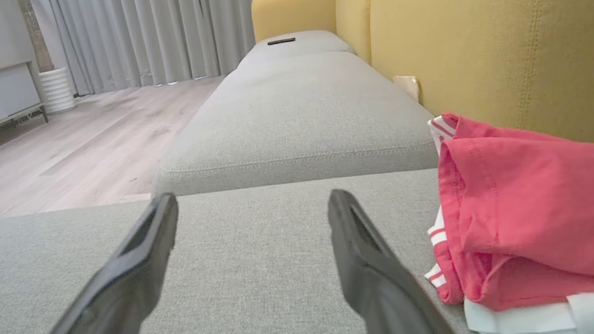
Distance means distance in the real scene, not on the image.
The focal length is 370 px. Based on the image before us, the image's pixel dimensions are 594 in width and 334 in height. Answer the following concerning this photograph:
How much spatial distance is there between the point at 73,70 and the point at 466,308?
4.460m

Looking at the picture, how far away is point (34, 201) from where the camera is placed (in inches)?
55.31

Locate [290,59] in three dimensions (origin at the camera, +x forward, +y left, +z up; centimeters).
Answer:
(143.3, 2.9, 40.7)

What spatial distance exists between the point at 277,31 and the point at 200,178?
7.912 feet

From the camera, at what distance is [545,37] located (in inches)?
20.41

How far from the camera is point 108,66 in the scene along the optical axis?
374.2 cm

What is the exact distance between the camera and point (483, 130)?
0.306m

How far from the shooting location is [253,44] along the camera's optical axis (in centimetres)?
368.7

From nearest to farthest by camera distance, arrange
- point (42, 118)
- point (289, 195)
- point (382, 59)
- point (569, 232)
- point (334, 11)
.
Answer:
point (569, 232), point (289, 195), point (382, 59), point (334, 11), point (42, 118)

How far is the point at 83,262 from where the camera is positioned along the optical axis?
0.325m

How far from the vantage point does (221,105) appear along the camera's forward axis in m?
0.928

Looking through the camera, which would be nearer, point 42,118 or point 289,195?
point 289,195

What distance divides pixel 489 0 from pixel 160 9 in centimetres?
361.1

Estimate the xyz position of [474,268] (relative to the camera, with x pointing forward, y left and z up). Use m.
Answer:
(0.238, -0.106, -0.061)

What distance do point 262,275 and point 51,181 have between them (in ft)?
5.646

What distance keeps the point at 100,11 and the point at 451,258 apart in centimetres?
419.9

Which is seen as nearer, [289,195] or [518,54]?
[289,195]

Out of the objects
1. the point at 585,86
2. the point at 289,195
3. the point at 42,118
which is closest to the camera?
the point at 289,195

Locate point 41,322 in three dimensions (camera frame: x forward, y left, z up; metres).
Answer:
(0.257, 0.194, -0.119)

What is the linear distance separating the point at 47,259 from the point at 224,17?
142.73 inches

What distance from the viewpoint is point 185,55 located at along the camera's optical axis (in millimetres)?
3717

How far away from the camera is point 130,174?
1.553m

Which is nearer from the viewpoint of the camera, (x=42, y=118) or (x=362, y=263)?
(x=362, y=263)
